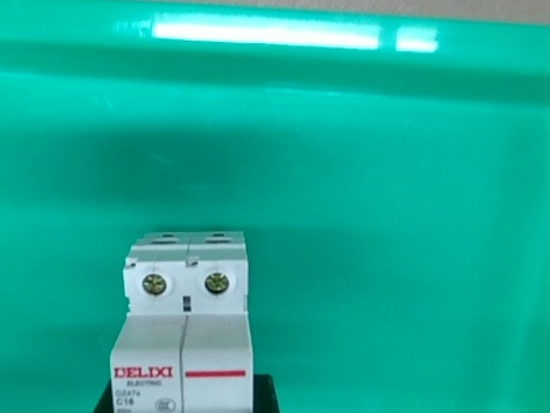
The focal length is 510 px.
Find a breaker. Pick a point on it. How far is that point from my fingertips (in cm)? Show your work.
Where the fingertips would meet: at (189, 403), depth ≈ 16.4 cm
Breaker: at (181, 359), depth ≈ 12.6 cm
Ahead = object depth − fingertip depth = 12.6 − 16.4 = -3.8 cm
Right of the fingertips ≈ 0.0 cm
Down from the fingertips ≈ -2.5 cm
Straight-line distance = √(ahead² + right² + down²) = √((-3.8)² + 0.0² + (-2.5)²) = 4.5 cm
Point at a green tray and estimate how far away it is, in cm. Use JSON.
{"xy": [427, 177], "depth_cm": 19.7}
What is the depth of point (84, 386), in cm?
22.2
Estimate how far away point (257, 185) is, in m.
0.199
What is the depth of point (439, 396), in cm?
21.9
